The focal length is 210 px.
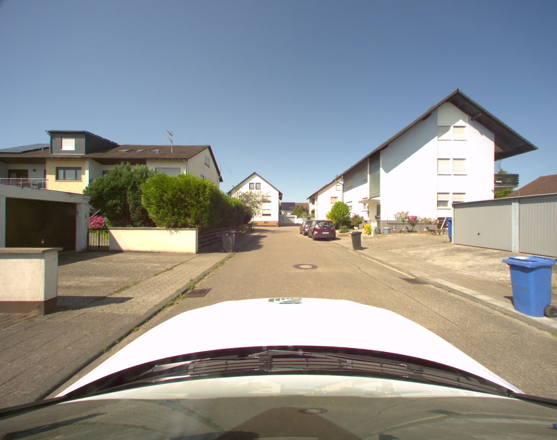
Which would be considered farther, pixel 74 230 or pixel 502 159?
pixel 502 159

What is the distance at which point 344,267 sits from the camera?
22.2ft

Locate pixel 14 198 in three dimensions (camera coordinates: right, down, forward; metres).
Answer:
(-9.00, -0.66, 6.99)

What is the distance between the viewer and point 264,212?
4437cm

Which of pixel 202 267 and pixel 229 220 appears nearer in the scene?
pixel 202 267

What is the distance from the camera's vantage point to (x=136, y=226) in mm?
10860

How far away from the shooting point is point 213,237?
1184 cm

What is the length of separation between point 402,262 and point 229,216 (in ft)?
36.3

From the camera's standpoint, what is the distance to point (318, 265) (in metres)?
6.94

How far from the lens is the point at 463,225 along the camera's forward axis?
10.1m

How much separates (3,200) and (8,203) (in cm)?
14

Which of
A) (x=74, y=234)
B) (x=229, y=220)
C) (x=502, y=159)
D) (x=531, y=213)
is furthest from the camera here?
(x=502, y=159)

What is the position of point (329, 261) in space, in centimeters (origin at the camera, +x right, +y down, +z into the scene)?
(177, 157, 775)

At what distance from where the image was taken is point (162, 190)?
9.01 m

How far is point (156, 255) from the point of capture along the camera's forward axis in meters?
8.67

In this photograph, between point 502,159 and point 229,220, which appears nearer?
point 229,220

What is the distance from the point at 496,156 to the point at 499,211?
51.5ft

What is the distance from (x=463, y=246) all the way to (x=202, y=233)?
481 inches

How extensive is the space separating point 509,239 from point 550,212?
157 cm

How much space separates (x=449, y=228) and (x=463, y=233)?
1.37m

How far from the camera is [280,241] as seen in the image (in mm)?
14827

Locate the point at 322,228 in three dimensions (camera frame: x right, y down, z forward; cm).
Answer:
(305, 72, 1600)

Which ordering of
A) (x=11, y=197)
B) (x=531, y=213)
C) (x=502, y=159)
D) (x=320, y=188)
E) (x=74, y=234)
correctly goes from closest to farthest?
(x=11, y=197)
(x=531, y=213)
(x=74, y=234)
(x=502, y=159)
(x=320, y=188)
